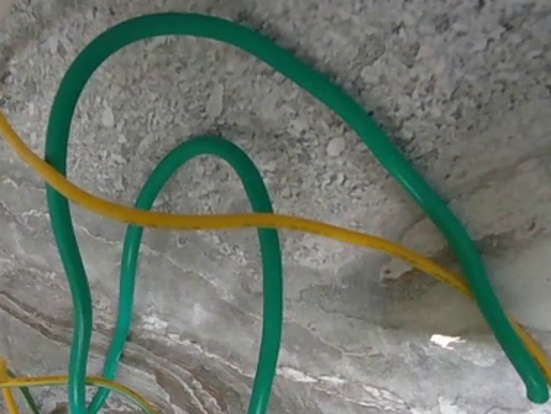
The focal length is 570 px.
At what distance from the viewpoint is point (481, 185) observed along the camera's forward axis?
0.081 meters

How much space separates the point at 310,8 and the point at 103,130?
4.6 cm

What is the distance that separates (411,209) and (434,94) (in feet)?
0.060

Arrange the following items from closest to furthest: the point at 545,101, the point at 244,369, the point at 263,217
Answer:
the point at 545,101
the point at 263,217
the point at 244,369

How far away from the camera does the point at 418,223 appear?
0.088 metres

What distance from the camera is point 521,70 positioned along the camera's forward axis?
72mm

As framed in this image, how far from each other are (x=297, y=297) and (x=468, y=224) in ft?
0.115

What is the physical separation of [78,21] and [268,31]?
3.4 cm

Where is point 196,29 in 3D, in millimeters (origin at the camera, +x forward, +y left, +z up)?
(84, 12, 26)

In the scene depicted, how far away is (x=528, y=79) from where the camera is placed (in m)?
0.072

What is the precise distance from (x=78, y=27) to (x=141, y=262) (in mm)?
48

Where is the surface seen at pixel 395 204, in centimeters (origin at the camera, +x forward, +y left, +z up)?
(8.8, -1.8, 0.0)

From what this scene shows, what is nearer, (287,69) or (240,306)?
(287,69)

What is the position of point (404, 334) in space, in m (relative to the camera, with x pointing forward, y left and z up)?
(0.100, -0.023, -0.022)

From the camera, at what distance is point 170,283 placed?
118 millimetres

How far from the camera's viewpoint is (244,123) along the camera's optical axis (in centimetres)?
9.1

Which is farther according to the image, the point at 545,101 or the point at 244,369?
the point at 244,369

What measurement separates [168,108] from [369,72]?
1.36 inches

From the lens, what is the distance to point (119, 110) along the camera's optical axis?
0.328ft

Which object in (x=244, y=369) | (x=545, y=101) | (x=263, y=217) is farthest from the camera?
(x=244, y=369)

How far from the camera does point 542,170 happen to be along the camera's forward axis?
0.251 ft

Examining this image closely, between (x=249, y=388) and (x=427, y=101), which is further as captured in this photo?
(x=249, y=388)

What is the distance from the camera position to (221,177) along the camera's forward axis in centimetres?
9.9
